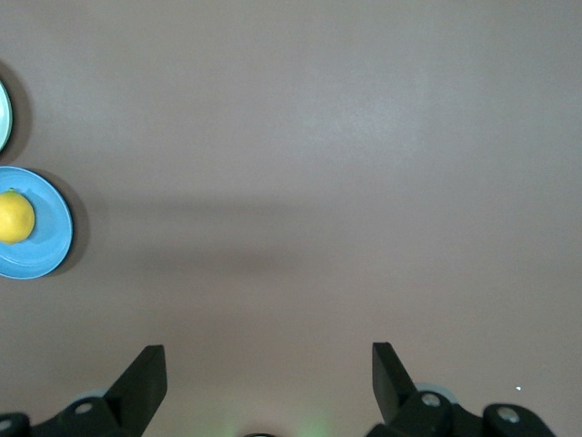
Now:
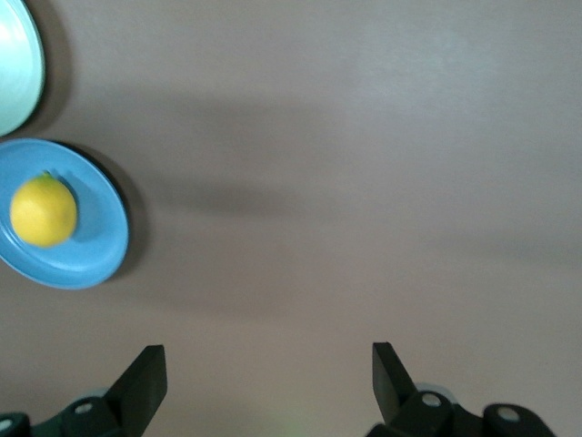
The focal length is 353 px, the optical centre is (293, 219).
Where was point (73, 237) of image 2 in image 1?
[30, 238]
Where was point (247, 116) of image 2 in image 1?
[151, 141]
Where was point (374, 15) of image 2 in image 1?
[223, 71]
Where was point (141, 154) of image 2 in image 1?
[80, 173]
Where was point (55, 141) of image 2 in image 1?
[20, 170]
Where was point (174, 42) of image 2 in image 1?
[99, 97]
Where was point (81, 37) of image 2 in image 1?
[38, 99]
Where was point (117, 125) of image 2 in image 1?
[63, 154]
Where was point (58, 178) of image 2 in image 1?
[21, 194]
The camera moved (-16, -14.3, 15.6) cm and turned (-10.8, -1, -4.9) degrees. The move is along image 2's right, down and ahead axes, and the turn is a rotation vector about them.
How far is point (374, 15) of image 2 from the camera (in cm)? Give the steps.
In image 1: (223, 71)
Lens distortion: small
Corrected for the turn = (223, 71) rotated by (10.8, 1, 4.9) degrees = (239, -20)
Shift in x = 239 − 374 = -135 px
Pixels from centre = 239 − 293 = -54 px
Depth = (focal length × move right − pixels from centre × move ahead) / shift = (353 × (-16) − (-54) × 15.6) / (-135) = (-5648 − (-842.4)) / (-135) = -4805.6 / (-135) = 35.6 cm
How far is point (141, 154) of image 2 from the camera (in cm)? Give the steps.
In image 1: (80, 173)
Lens distortion: small
Corrected for the turn = (80, 173) rotated by (10.8, 1, 4.9) degrees = (86, 85)
Shift in y = 85 − 154 = -69 px
Pixels from centre = 85 − 219 = -134 px
Depth = (focal length × move down − pixels from centre × move ahead) / shift = (353 × (-14.3) − (-134) × 15.6) / (-69) = (-5047.9 − (-2090.4)) / (-69) = -2957.5 / (-69) = 42.9 cm
